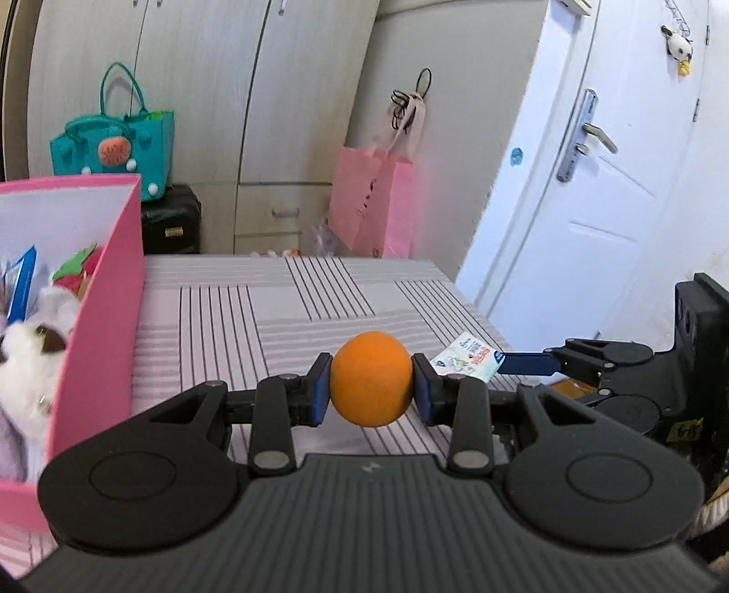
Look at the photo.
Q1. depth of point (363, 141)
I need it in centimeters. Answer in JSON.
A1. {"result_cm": 101.5}

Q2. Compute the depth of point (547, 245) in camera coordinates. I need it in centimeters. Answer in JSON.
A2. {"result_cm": 73.5}

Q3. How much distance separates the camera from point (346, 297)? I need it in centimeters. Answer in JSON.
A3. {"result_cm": 37.5}

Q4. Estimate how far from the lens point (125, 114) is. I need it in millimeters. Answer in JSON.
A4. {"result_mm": 657}

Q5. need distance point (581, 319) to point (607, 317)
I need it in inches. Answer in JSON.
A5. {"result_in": 9.6}

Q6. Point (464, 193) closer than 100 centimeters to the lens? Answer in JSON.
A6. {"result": true}

